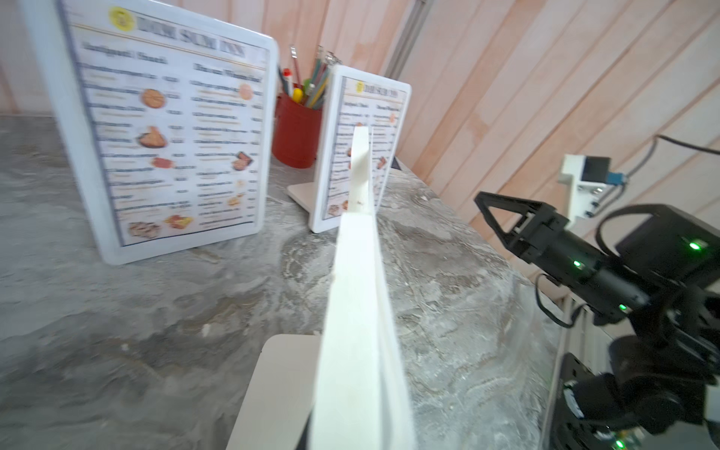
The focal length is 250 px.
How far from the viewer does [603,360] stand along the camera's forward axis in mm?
490

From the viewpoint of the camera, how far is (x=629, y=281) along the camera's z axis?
0.283m

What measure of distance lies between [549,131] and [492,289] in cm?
37.8

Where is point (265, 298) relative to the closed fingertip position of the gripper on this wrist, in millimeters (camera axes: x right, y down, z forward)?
(-105, 25, 205)

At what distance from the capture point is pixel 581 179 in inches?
12.30

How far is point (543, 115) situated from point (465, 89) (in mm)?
197

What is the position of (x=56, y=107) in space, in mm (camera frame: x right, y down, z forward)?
(-210, -82, 178)

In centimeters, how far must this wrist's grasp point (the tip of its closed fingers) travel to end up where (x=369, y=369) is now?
6.3

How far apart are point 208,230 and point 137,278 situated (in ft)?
0.262

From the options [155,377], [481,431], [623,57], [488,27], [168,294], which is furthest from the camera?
[488,27]

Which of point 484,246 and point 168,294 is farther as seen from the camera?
point 484,246

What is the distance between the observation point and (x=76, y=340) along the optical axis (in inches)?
8.25

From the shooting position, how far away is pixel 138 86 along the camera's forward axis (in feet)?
0.651

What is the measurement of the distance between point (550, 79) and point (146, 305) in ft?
2.649

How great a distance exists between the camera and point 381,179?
18.14 inches

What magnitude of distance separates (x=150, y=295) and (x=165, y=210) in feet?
0.267

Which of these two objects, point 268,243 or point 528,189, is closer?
point 268,243

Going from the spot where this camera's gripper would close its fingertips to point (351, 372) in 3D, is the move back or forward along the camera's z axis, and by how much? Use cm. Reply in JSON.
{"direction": "back", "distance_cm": 5.6}

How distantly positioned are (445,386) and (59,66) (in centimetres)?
45.2

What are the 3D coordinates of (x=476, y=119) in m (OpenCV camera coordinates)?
(0.327, -0.277, 0.669)

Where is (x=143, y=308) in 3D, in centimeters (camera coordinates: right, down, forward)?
(-20.4, 7.1, 24.3)

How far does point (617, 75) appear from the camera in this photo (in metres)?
0.493

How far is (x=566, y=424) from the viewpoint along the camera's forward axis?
0.347m

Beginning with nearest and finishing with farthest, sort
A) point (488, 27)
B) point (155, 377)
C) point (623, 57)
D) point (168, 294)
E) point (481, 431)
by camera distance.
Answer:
point (155, 377)
point (168, 294)
point (481, 431)
point (623, 57)
point (488, 27)

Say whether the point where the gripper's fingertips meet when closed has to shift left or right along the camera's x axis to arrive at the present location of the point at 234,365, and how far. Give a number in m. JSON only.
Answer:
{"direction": "left", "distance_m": 0.115}

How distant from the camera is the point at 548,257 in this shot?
305 mm

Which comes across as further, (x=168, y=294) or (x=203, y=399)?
(x=168, y=294)
